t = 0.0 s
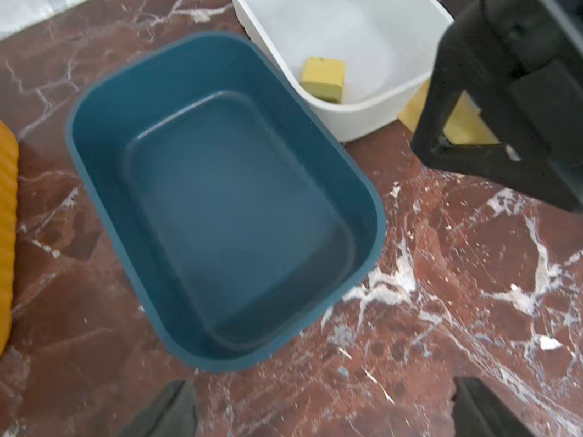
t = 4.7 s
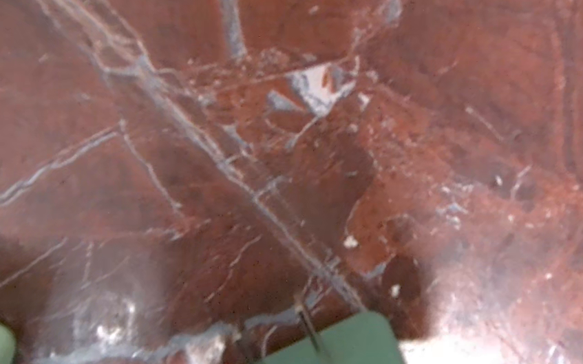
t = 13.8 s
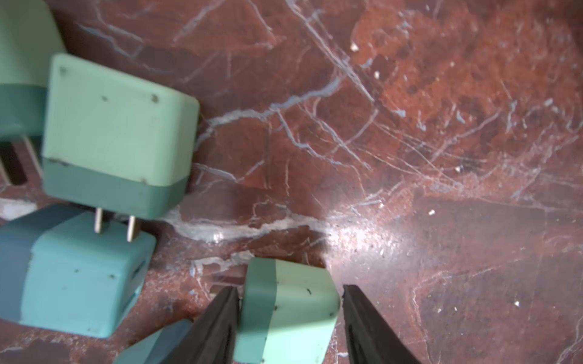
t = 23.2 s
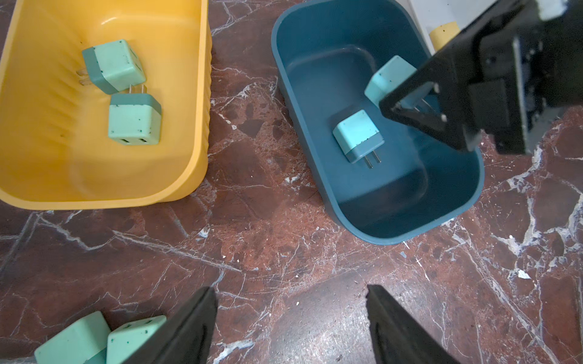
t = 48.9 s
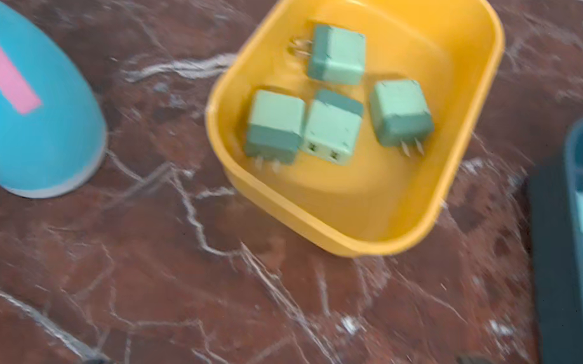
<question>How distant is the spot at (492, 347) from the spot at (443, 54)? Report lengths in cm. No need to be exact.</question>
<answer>approximately 24 cm</answer>
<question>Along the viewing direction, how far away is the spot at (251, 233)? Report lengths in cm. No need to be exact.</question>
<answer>approximately 32 cm</answer>
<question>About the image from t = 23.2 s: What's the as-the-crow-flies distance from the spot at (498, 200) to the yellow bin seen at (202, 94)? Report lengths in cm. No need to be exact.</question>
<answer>approximately 38 cm</answer>
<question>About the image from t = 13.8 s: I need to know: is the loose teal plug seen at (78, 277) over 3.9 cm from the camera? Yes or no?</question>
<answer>yes</answer>
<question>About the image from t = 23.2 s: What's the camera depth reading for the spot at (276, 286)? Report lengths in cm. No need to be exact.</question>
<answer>approximately 22 cm</answer>
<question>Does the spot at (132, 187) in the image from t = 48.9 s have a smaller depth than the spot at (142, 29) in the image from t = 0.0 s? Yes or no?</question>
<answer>yes</answer>
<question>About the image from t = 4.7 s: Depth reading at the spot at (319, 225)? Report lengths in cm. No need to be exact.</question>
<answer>approximately 10 cm</answer>
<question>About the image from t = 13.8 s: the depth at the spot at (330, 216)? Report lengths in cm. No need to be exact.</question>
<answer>approximately 11 cm</answer>
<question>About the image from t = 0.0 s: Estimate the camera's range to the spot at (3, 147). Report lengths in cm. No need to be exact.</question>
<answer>approximately 33 cm</answer>
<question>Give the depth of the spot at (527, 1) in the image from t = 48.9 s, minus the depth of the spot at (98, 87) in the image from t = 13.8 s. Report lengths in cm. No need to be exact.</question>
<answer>39 cm</answer>
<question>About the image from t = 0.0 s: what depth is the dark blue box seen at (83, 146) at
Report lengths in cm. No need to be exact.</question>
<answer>approximately 29 cm</answer>
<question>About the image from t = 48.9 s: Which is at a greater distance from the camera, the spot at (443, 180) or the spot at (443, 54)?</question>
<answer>the spot at (443, 54)</answer>
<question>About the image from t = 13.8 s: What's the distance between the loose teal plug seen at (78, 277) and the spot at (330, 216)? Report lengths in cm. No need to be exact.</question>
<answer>approximately 11 cm</answer>
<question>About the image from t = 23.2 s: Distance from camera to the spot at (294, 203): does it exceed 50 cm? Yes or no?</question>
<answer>no</answer>
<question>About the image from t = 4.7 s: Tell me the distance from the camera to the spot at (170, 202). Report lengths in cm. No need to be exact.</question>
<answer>approximately 10 cm</answer>
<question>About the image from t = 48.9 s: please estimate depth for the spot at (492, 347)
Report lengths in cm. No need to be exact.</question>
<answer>approximately 32 cm</answer>
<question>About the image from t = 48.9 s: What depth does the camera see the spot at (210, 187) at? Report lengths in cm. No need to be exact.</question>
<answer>approximately 33 cm</answer>
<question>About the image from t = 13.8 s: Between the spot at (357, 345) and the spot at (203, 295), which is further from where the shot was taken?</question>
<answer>the spot at (203, 295)</answer>
